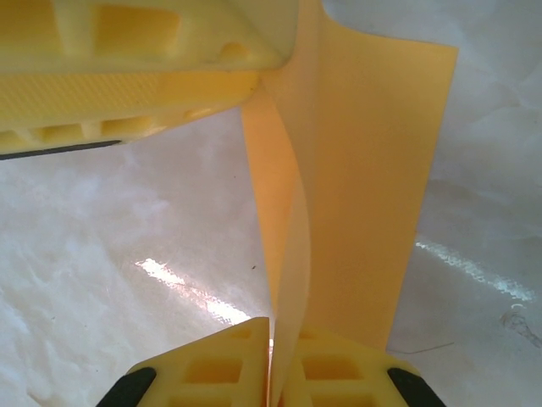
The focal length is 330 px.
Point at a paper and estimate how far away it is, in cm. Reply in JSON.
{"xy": [345, 120], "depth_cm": 10.8}
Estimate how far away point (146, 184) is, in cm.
12.8
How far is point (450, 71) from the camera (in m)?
0.10
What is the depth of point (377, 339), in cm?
11.3
